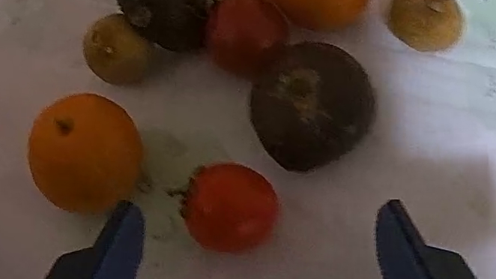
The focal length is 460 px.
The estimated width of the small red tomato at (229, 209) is 2.7 centimetres.
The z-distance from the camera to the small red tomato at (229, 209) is 12.4 centimetres.
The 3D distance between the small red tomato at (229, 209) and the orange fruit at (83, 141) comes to 4.8 centimetres.
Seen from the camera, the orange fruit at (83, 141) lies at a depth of 13.1 centimetres.
